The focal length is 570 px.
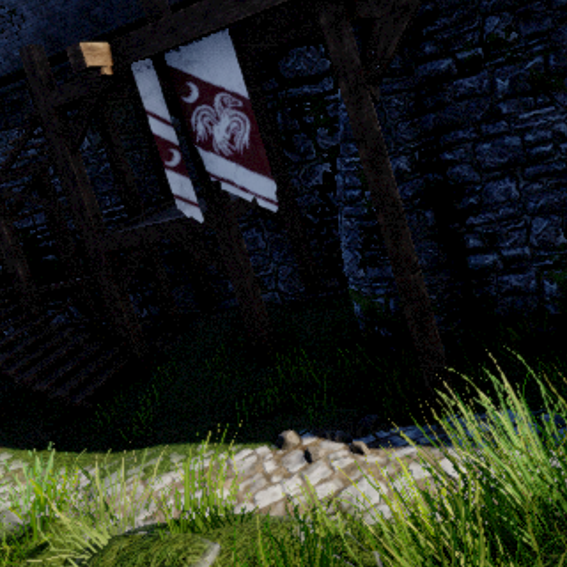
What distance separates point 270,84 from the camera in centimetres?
1265

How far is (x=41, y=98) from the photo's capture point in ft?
35.3

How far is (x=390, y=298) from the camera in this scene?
922cm

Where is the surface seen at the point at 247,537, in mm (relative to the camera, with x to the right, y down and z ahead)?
(-228, 1558, 4054)

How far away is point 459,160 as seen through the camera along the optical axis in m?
8.47

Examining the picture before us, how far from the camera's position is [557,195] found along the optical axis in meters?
8.03

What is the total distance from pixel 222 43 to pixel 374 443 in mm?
5711

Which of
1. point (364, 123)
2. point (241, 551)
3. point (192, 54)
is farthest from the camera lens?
point (192, 54)

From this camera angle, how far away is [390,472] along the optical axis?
6.93 meters

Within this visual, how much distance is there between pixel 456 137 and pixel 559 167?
4.93ft

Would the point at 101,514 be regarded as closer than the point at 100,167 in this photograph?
Yes

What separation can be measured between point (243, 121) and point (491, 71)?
3808 mm

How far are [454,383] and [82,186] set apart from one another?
25.8 feet

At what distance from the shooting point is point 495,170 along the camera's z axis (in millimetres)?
8320

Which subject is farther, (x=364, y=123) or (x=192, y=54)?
(x=192, y=54)

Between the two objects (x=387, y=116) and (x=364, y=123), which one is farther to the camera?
(x=387, y=116)

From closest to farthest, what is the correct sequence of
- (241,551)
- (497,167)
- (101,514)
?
1. (241,551)
2. (101,514)
3. (497,167)

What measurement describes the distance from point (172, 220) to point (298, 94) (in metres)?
4.36

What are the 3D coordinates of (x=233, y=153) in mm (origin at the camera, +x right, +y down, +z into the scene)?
(-741, -1981, 8171)

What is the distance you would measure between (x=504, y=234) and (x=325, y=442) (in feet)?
12.9

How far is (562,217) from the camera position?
813 centimetres

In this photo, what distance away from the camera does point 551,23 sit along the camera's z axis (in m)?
7.52

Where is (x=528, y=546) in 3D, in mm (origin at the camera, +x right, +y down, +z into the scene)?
(1182, 1207, 3029)
